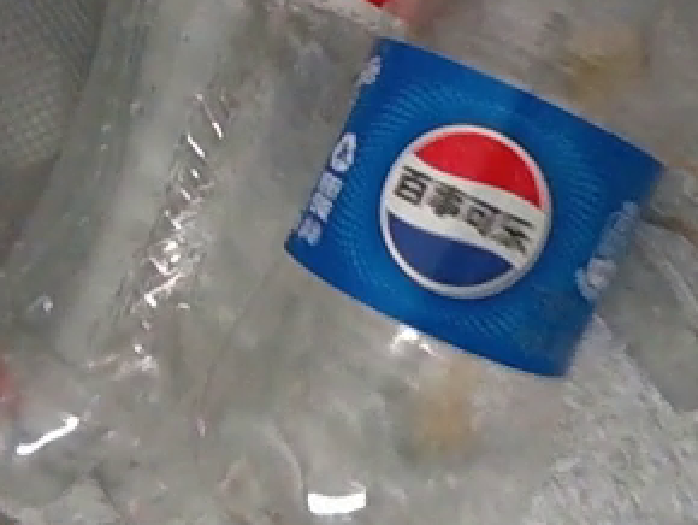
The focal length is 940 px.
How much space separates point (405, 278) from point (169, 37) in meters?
0.078

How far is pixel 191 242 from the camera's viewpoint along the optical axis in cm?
20.2

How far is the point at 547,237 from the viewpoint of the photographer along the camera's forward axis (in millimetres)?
147

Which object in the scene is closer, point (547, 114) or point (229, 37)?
point (547, 114)

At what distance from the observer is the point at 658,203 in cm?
18.7

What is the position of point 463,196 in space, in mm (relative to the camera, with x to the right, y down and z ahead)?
(18, -10, 146)

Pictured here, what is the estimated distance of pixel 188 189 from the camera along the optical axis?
0.201 meters

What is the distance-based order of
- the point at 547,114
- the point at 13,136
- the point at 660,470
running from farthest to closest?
the point at 13,136 > the point at 660,470 > the point at 547,114

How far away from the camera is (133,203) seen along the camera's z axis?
0.204 metres

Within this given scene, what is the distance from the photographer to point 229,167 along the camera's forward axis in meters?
0.198

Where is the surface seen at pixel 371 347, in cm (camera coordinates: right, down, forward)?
(0.4, 1.4, 15.8)

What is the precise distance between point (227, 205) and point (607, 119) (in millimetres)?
83

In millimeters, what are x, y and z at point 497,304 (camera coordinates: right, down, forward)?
(24, 6, 148)

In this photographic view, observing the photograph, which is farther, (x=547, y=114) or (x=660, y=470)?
(x=660, y=470)

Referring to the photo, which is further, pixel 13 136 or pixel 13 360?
pixel 13 136

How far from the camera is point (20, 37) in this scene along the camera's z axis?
0.237 m

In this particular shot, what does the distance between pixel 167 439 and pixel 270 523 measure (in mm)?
33

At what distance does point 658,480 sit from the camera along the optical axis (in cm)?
18.4

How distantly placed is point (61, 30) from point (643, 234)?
15.7cm

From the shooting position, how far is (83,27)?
0.253 meters

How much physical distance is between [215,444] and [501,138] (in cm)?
11.2

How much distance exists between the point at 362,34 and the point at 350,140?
0.106 feet

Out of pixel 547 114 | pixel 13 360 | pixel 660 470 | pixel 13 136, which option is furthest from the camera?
pixel 13 136
